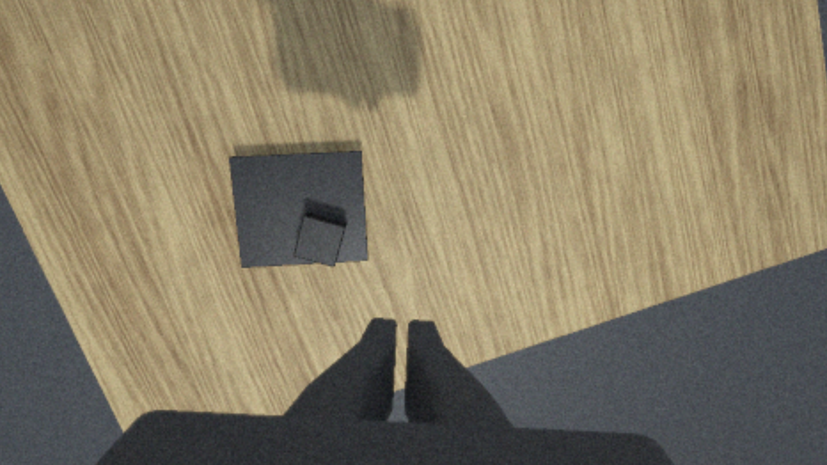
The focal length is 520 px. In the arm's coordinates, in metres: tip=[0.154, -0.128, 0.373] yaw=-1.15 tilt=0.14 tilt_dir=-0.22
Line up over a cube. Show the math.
Cube: at (320, 240)
Going straight down, the gripper lands at: (378, 237)
Offset right in the picture ~ -0.044 m
Offset up in the picture ~ 0.003 m
Picture right, in the arm's axes = (cos(yaw), sin(yaw)) = (cos(-1.15), sin(-1.15)) = (0.408, -0.913)
Picture up, in the arm's axes = (-sin(yaw), cos(yaw)) = (0.913, 0.408)
Move = offset right * picture right + offset up * picture up = -0.044 * (0.408, -0.913) + 0.003 * (0.913, 0.408) = (-0.015, 0.041) m
Goal = tip + move = (0.154, -0.128) + (-0.015, 0.041) = (0.139, -0.087) m
Distance to move = sqrt((-0.015)**2 + 0.041**2) = 0.044 m
Lined up before the move (within 0.02 m)? 0.044 >= 0.02, so no
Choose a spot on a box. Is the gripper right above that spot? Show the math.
Box: at (293, 194)
Going straight down, the gripper lands at: (378, 237)
Offset right in the picture ~ -0.068 m
Offset up in the picture ~ 0.035 m
Picture right, in the arm's axes = (cos(yaw), sin(yaw)) = (cos(-1.15), sin(-1.15)) = (0.408, -0.913)
Picture up, in the arm's axes = (-sin(yaw), cos(yaw)) = (0.913, 0.408)
Move = offset right * picture right + offset up * picture up = -0.068 * (0.408, -0.913) + 0.035 * (0.913, 0.408) = (0.004, 0.076) m
Goal = tip + move = (0.154, -0.128) + (0.004, 0.076) = (0.158, -0.052) m
Distance to move = sqrt(0.004**2 + 0.076**2) = 0.076 m
Lined up (within 0.02 m)? 0.076 >= 0.02, so no
